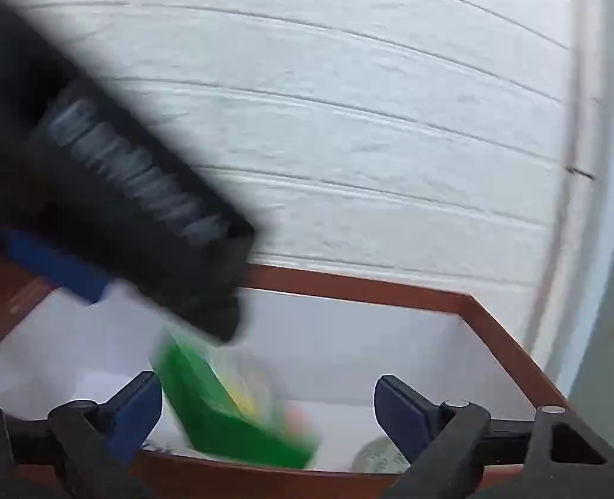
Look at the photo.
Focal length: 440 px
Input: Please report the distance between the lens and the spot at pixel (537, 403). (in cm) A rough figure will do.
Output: about 20 centimeters
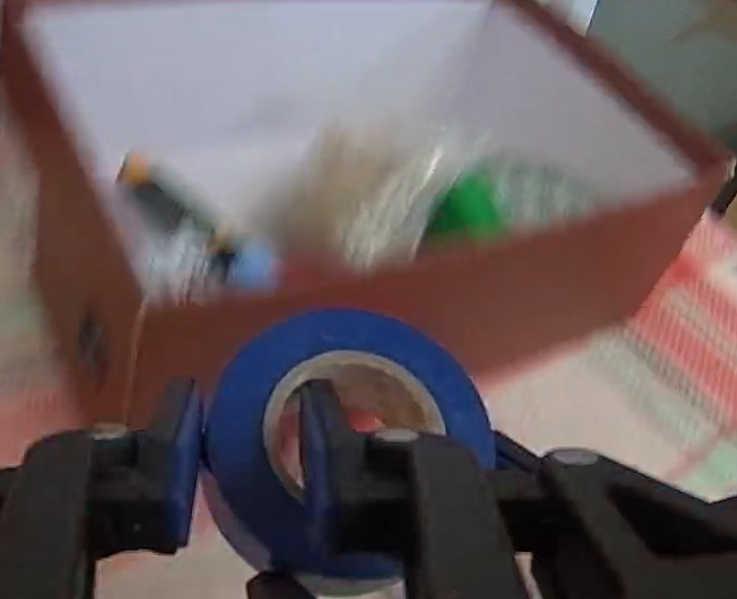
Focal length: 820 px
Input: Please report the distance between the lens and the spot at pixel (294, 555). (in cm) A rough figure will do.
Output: about 13 centimeters
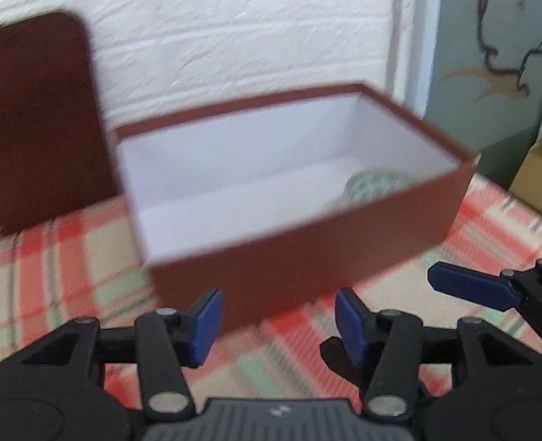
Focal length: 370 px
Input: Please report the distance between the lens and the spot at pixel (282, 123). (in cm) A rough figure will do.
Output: about 39 centimeters
